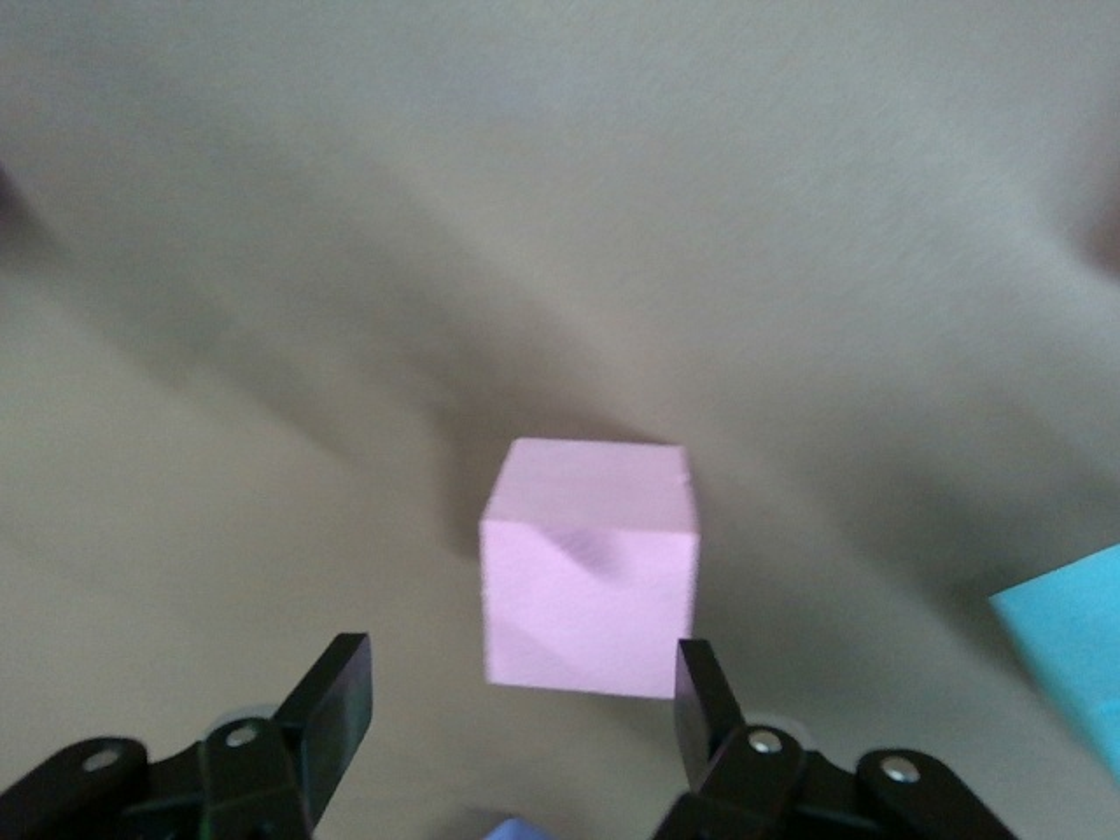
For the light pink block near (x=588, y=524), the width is 2.4 inches.
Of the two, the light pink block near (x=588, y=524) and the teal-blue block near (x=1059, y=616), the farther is the teal-blue block.
